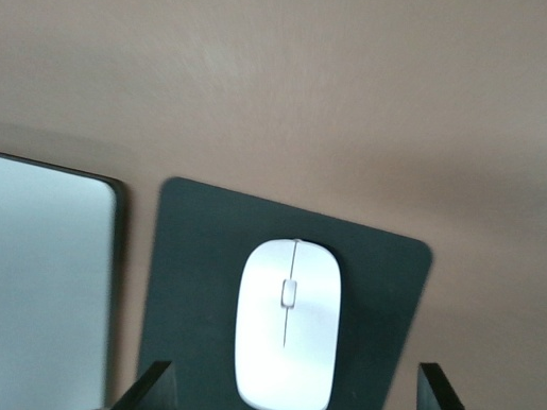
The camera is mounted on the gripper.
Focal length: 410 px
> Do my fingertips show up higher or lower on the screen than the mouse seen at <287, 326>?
Lower
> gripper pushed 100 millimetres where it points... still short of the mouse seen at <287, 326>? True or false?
False
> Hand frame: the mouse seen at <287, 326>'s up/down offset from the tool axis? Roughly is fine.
Up by 4 millimetres
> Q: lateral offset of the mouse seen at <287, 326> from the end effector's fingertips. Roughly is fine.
Left by 9 millimetres
